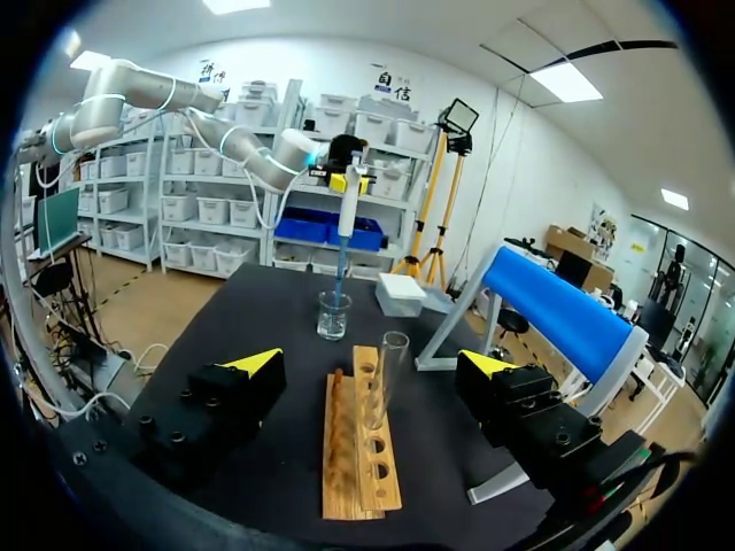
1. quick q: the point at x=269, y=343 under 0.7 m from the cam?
Yes
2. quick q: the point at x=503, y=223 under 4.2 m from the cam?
Yes
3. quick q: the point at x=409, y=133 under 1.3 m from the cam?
No
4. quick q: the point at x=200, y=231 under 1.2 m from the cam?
No
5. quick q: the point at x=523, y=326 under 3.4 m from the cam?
Yes
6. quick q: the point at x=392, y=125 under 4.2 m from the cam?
Yes
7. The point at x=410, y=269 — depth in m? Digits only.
1.95
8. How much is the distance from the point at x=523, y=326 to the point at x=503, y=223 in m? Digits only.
1.46
